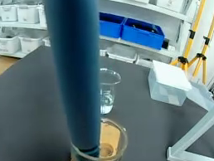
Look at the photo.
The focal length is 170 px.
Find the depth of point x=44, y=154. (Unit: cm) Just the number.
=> 26.4
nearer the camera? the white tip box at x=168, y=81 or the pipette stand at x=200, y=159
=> pipette stand
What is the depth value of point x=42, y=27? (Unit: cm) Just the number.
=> 179.6
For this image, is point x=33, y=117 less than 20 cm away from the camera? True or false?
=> False.
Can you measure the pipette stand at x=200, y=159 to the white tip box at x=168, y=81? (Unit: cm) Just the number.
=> 21.5
